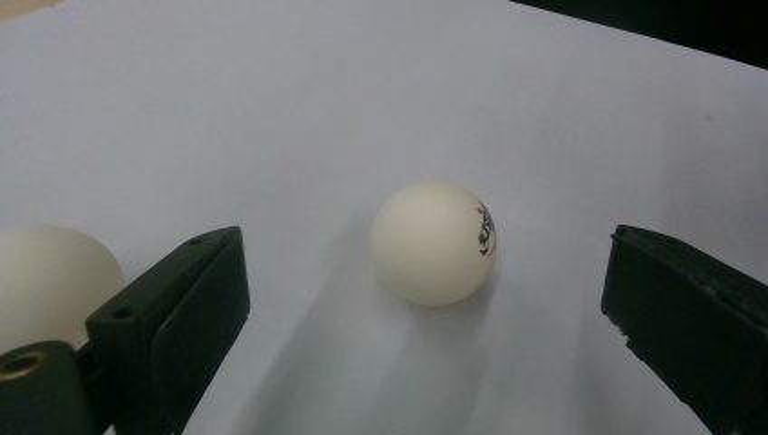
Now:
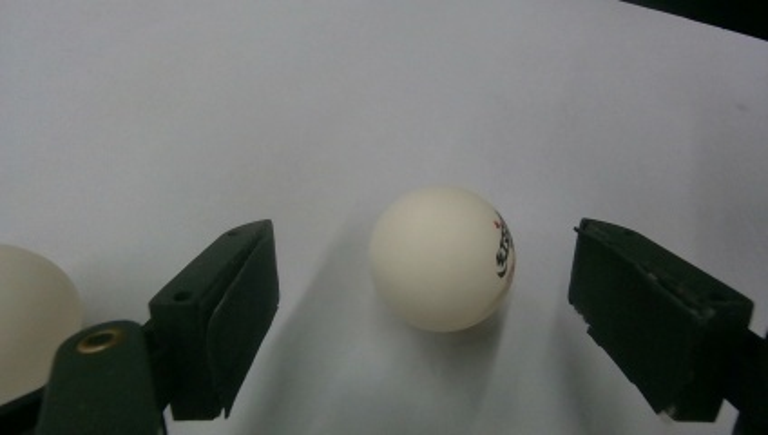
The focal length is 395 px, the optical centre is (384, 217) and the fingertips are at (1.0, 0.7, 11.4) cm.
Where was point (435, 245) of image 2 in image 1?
[427, 228]
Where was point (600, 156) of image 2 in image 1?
[581, 161]
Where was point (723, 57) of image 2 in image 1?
[692, 74]
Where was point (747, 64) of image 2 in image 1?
[713, 81]
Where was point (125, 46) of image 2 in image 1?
[148, 62]
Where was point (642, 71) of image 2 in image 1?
[619, 87]
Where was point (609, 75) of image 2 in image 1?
[589, 90]
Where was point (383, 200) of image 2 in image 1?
[382, 199]
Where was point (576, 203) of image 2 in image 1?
[560, 202]
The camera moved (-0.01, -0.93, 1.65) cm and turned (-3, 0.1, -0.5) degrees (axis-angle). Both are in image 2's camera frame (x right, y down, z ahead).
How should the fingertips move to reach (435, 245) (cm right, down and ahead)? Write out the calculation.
In image 1: (427, 228)
Lens distortion: small
Without the rotation = (427, 228) rotated by (3, -0.1, 0.5) degrees = (426, 208)
Parallax in y = 208 − 245 = -37 px
Pixels from centre = 208 − 217 = -9 px
Depth = (focal length × move down − pixels from centre × move ahead) / parallax = (395 × (-0.93) − (-9) × 1.65) / (-37) = (-367.35 − (-14.85)) / (-37) = -352.5 / (-37) = 9.5 cm
Right of the camera = (x − centre x) × depth / focal length = (435 − 384) × 9.5 / 395 = 1.2 cm
Down from the camera = (y − centre y) × depth / focal length = (245 − 217) × 9.5 / 395 = 0.7 cm
Offset = (right, down, depth) − fingertips = (1.2, 0.7, 9.5) − (1.0, 0.7, 11.4) = (0.2, 0.0, -1.9) cm
Would the fingertips close on that exact spot? yes
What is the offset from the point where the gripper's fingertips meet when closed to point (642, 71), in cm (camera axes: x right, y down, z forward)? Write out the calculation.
In image 1: (619, 87)
Lens distortion: small
Without the rotation = (619, 87) rotated by (3, -0.1, 0.5) degrees = (624, 66)
Parallax in x = 624 − 642 = -18 px
Pixels from centre = 624 − 384 = 240 px
Depth = (focal length × move right − pixels from centre × move ahead) / parallax = (395 × (-0.01) − 240 × 1.65) / (-18) = (-3.95 − 396) / (-18) = -399.95 / (-18) = 22.2 cm
Right of the camera ≈ 14.7 cm
Down from the camera ≈ -8.3 cm
Offset = (right, down, depth) − fingertips = (14.7, -8.3, 22.2) − (1.0, 0.7, 11.4) = (13.7, -9.0, 10.8) cm
Would the fingertips close on that exact spot? no
